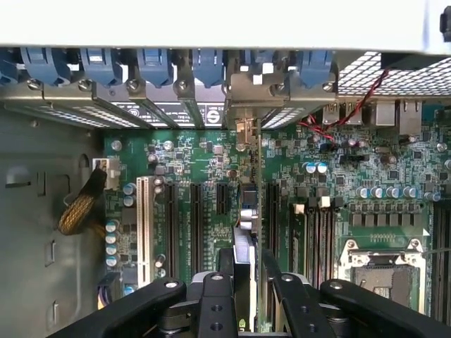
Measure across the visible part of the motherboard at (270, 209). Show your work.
Physical span ≈ 27.3 cm
Edges: (106, 209), (433, 209)
Apparent span = 433 - 106 = 327 px
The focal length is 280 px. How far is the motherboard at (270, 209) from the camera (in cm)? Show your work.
Distance = focal length · physical span / apparent span = 280 · 27.3 / 327 = 23.4 cm
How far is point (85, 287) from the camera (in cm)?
20.3
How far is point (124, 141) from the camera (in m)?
0.223
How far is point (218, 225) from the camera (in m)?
0.227
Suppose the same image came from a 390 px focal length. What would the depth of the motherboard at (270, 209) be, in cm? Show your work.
Distance = focal length · physical span / apparent span = 390 · 27.3 / 327 = 32.6 cm
